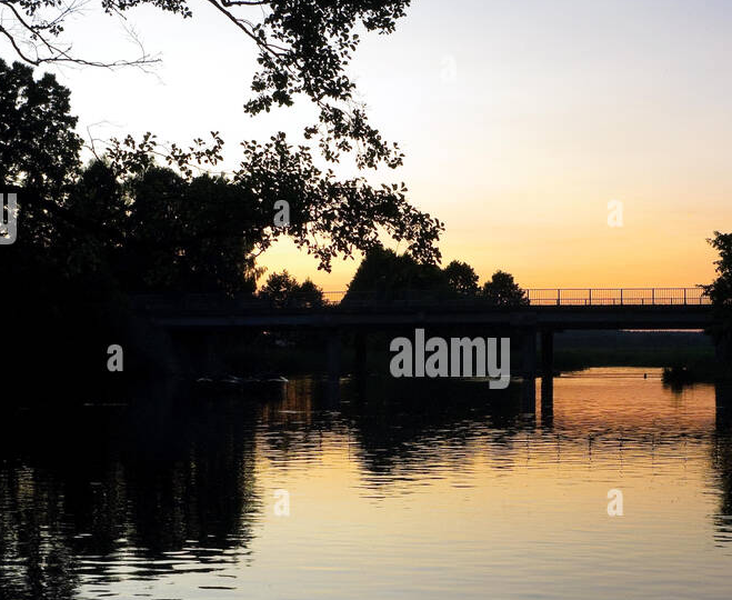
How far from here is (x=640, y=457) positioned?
51516 mm

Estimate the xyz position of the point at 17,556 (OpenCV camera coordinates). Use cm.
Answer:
(-673, 496, 2817)

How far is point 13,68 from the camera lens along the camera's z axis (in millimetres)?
17735

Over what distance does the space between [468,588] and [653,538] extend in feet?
24.0

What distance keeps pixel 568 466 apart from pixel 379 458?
24.8ft

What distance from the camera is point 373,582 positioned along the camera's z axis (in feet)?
79.7

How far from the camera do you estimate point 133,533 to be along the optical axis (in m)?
31.7

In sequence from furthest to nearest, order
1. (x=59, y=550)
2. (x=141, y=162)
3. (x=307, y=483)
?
(x=307, y=483) → (x=59, y=550) → (x=141, y=162)

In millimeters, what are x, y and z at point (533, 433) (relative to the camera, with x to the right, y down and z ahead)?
(7741, 6170, 66449)

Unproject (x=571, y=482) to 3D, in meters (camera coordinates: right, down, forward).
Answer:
(6.02, 5.34, 42.00)

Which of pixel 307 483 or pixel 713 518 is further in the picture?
pixel 307 483

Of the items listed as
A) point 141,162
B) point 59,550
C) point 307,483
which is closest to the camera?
point 141,162

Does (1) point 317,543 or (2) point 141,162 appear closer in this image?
(2) point 141,162

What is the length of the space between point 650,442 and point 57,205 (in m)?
45.4

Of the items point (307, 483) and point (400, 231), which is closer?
point (400, 231)

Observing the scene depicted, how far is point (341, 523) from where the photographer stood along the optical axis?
32.8 m

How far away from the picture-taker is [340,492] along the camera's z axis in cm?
3979

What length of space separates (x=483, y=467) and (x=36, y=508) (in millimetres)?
16620

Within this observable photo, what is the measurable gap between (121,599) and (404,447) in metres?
35.3

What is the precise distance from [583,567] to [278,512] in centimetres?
1127

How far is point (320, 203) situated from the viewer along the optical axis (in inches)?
684

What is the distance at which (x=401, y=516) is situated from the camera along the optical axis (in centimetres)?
3409

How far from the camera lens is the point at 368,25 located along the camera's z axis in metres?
17.7
